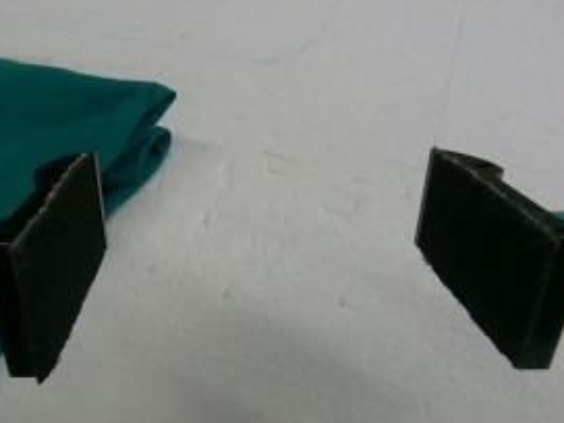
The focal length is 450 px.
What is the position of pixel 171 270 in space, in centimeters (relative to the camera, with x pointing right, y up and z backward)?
(-4.0, -2.1, -15.9)

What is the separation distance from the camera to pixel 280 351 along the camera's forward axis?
0.141m

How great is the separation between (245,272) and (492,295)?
0.087 metres

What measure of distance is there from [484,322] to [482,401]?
0.056 meters

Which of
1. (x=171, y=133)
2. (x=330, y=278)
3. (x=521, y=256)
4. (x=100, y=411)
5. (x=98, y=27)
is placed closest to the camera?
(x=521, y=256)

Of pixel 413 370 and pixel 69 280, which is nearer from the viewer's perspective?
pixel 69 280

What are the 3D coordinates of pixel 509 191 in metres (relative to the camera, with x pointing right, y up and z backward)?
(0.042, 0.004, -0.090)

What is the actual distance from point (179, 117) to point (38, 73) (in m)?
0.073

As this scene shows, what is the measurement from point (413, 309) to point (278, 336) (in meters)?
0.045

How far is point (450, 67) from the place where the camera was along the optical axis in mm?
242

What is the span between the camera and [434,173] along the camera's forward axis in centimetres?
10.7

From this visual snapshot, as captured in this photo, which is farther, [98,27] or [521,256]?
[98,27]

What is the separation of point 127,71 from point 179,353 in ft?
0.545

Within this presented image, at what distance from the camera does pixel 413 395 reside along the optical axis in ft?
0.444

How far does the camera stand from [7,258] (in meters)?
0.065

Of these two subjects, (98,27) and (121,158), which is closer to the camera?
(121,158)

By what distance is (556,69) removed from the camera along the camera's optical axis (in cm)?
24.1

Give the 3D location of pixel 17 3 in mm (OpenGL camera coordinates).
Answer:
(-184, 145, -289)

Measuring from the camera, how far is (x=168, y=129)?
208mm

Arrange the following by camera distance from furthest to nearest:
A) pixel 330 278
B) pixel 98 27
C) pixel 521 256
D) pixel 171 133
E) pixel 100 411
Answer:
pixel 98 27, pixel 171 133, pixel 330 278, pixel 100 411, pixel 521 256

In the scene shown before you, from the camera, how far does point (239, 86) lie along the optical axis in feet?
0.755

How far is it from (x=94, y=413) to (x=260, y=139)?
128 mm

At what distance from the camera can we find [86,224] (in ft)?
0.305
